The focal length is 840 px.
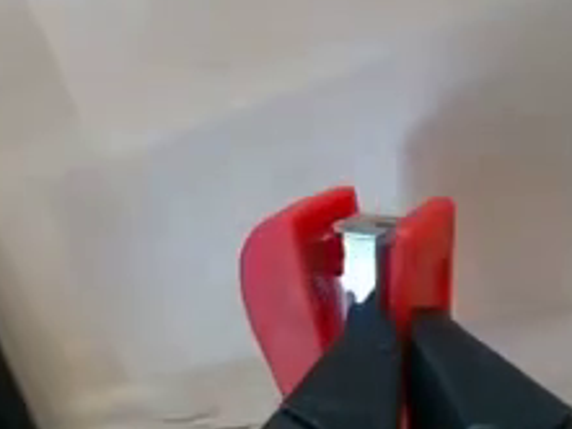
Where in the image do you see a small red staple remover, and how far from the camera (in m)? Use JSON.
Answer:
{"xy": [311, 270], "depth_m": 0.119}

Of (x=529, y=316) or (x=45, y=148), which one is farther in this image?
(x=45, y=148)

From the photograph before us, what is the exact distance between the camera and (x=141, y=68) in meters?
0.162

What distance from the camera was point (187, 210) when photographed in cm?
16.6

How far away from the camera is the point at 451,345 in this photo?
0.300 feet

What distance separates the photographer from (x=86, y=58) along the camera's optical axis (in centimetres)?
16.7

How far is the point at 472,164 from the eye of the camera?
13.5 cm

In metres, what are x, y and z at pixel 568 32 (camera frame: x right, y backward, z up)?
(0.042, -0.122, 0.027)

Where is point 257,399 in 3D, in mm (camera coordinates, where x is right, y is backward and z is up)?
(-6, -172, -38)

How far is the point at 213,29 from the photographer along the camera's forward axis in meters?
0.151

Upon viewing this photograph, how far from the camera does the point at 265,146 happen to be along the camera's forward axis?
0.502 ft

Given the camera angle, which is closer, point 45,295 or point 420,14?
point 420,14

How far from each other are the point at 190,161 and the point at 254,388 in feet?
0.159

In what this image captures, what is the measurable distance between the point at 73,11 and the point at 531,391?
0.400 ft

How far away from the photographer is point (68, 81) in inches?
6.75

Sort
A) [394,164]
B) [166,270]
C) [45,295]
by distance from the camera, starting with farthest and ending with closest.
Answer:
[45,295]
[166,270]
[394,164]

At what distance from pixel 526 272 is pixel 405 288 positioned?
0.037m
